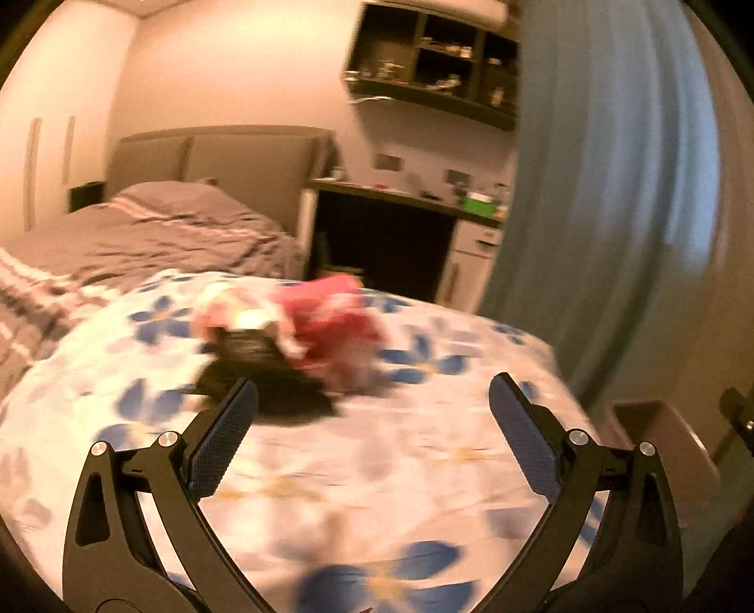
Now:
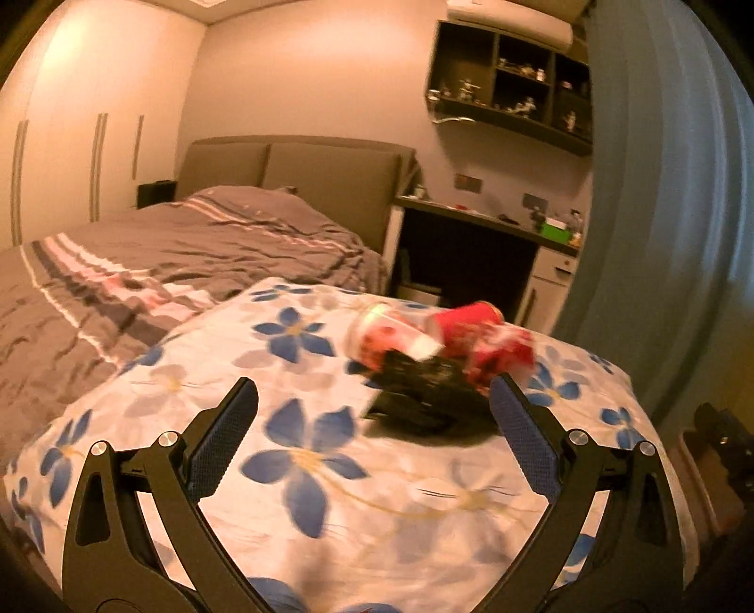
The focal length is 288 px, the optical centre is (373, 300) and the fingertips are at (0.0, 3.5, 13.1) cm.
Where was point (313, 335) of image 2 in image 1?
[175, 320]
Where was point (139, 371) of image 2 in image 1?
[38, 365]
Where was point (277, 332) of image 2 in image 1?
[146, 319]
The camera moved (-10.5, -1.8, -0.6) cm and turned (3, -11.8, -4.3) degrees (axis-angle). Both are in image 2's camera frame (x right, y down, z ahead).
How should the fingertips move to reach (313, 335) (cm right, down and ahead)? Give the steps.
In image 1: (175, 320)
Lens distortion: too large to triangulate
Depth by eye ≈ 34.4 cm
Right of the camera ≈ -7.4 cm
Down from the camera ≈ 4.2 cm
From the fingertips = (right, down, depth) - fingertips = (-7.4, 4.2, 34.4) - (0.0, 3.5, 13.1) = (-7.4, 0.7, 21.3) cm
Between the fingers? no
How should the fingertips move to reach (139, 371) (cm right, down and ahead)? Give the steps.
In image 1: (38, 365)
Lens distortion: large, but it mostly cancels out here
Without the rotation = (38, 365) rotated by (-3, 11.8, 4.3) degrees = (146, 349)
Disparity in y = 349 - 371 = -22 px
Pixels from centre = 349 - 300 = 49 px
Depth = (focal length * move down - pixels from centre * move ahead) / disparity = (288 * (-1.8) - 49 * (-0.6)) / (-22) = (-518.4 - (-29.4)) / (-22) = -489 / (-22) = 22.2 cm
Right of the camera ≈ -24.9 cm
Down from the camera ≈ 7.5 cm
From the fingertips = (right, down, depth) - fingertips = (-24.9, 7.5, 22.2) - (0.0, 3.5, 13.1) = (-24.9, 4.0, 9.1) cm
Between the fingers? no
